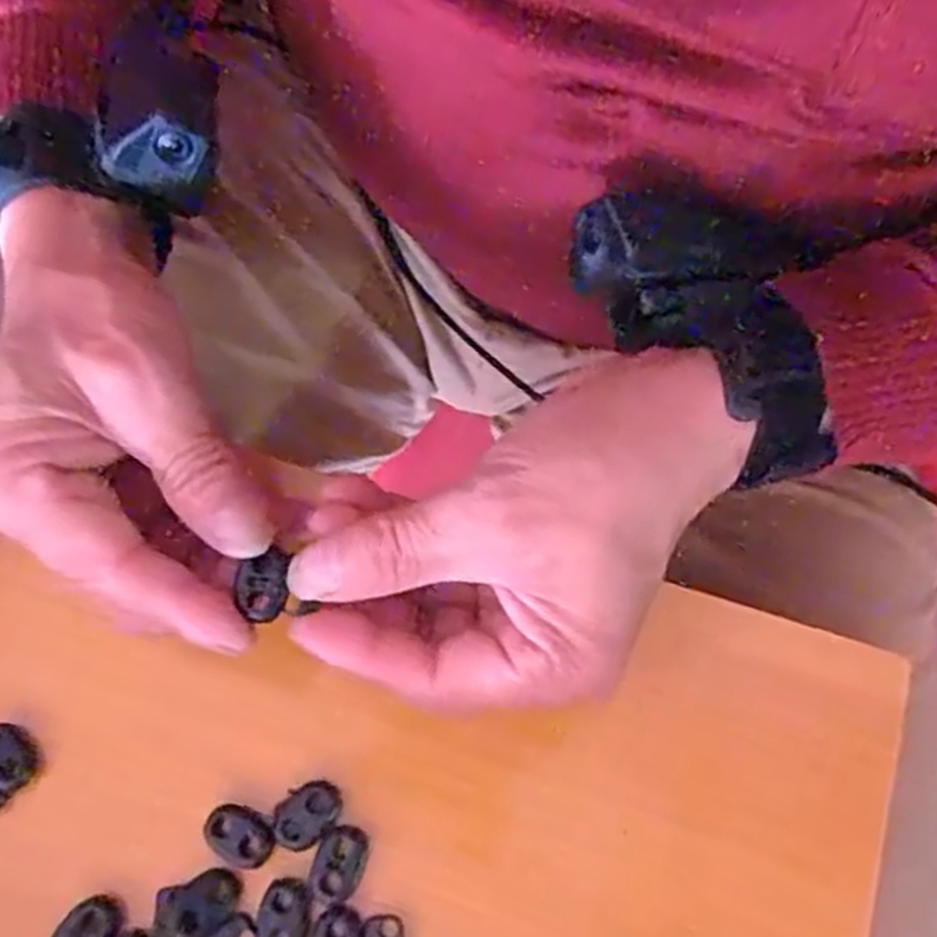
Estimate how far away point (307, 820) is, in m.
0.271
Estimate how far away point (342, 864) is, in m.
0.270
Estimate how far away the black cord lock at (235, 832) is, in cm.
27.2
